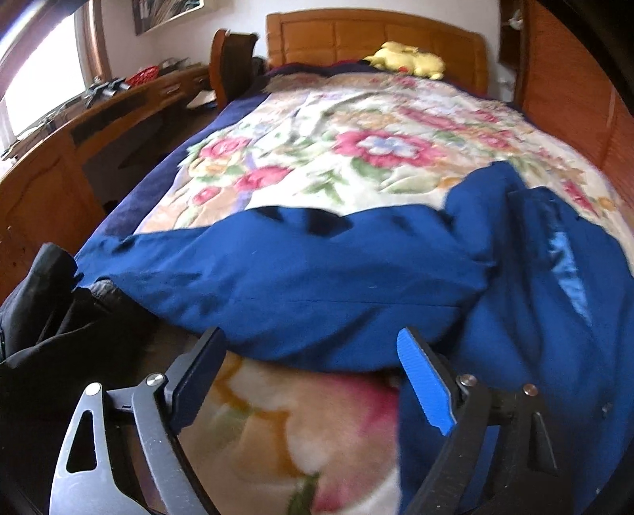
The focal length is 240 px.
Of the two, pixel x=216, y=427 and pixel x=464, y=409, which one is farther back?
A) pixel x=464, y=409
B) pixel x=216, y=427
B) pixel x=216, y=427
What's the distance between pixel x=358, y=159 and pixel x=464, y=409?
A) 0.345 m
B) 0.122 m
C) 0.580 m
D) 0.205 m
A) 0.345 m
Determine whether pixel x=478, y=185 is positioned farther from the camera than pixel x=196, y=309.
A) Yes
B) No
A) Yes
How far is it from pixel x=408, y=275 over to pixel x=196, y=309?
A) 0.134 m
B) 0.089 m
A) 0.134 m
Roughly how far is pixel x=216, y=427 from pixel x=478, y=185 in the actual scene?
A) 0.311 m
B) 0.468 m
A) 0.311 m
Is pixel x=189, y=181 farther from the camera than pixel x=408, y=275, or is it the other way around?
A) pixel x=408, y=275
B) pixel x=189, y=181
B) pixel x=189, y=181
Find the depth of pixel x=358, y=159.
A) 0.333 m
B) 0.195 m
C) 0.067 m
D) 0.114 m
A) 0.333 m
